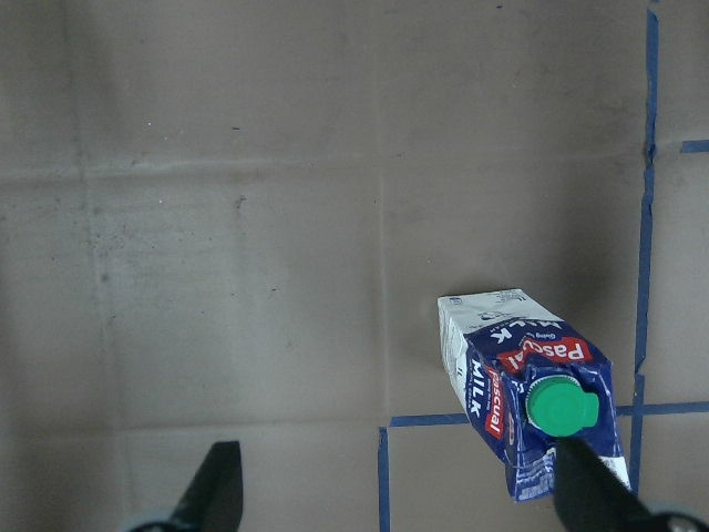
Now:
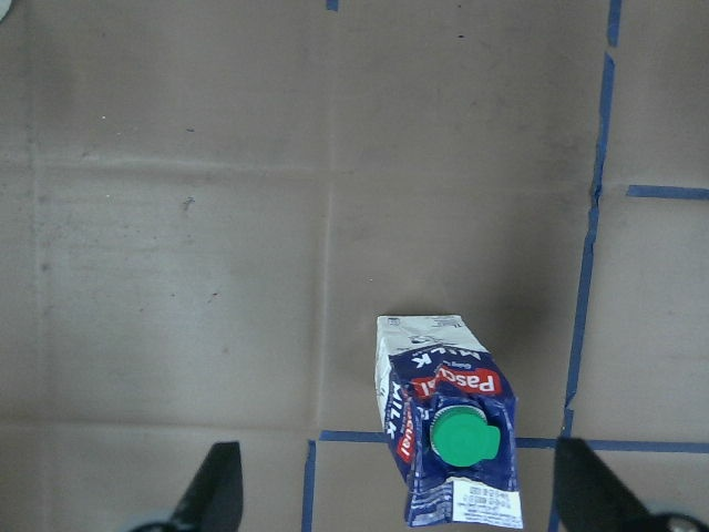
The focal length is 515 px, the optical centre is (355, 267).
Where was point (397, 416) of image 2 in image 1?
[480, 393]
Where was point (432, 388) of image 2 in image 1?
[521, 361]
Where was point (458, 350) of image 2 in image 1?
[536, 322]
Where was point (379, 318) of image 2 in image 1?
[440, 299]
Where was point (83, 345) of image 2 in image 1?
[149, 352]
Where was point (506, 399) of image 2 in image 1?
[601, 364]
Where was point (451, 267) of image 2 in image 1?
[508, 242]
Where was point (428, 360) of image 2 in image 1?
[508, 335]
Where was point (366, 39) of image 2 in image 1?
[404, 18]
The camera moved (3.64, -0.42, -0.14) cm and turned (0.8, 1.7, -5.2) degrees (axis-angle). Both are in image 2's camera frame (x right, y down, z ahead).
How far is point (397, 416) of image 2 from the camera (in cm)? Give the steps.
In image 1: (480, 393)
Lens distortion: small
Without the rotation = (480, 393) rotated by (-0.8, -1.7, 5.2) degrees = (452, 410)
Disparity in x = 452 - 397 = 55 px
Pixels from centre = 452 - 355 = 97 px
Depth = (focal length * move right - pixels from centre * move ahead) / disparity = (515 * 3.64 - 97 * (-0.14)) / 55 = (1874.6 - (-13.58)) / 55 = 1888.18 / 55 = 34.3 cm
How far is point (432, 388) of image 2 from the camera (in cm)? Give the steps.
In image 1: (521, 361)
Lens distortion: small
Without the rotation = (521, 361) rotated by (-0.8, -1.7, 5.2) degrees = (495, 381)
Disparity in x = 495 - 432 = 63 px
Pixels from centre = 495 - 355 = 140 px
Depth = (focal length * move right - pixels from centre * move ahead) / disparity = (515 * 3.64 - 140 * (-0.14)) / 63 = (1874.6 - (-19.6)) / 63 = 1894.2 / 63 = 30.1 cm
